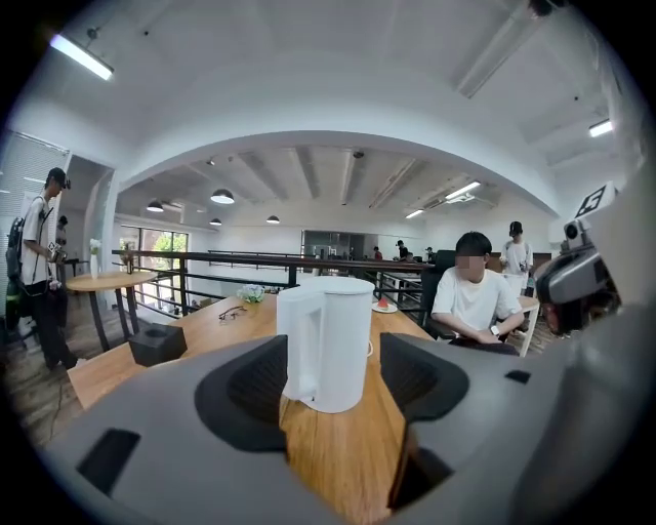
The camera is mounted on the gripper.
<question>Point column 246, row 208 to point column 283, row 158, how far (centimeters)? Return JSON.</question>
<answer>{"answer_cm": 314.2}</answer>
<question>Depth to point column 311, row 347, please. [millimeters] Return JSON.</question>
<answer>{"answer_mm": 217}</answer>
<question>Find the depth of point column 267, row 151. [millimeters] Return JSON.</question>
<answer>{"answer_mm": 3082}</answer>
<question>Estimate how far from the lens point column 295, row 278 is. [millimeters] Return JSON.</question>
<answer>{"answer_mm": 1256}</answer>
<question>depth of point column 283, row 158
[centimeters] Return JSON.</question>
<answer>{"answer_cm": 343.1}</answer>
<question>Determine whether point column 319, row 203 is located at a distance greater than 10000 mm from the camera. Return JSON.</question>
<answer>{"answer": false}</answer>
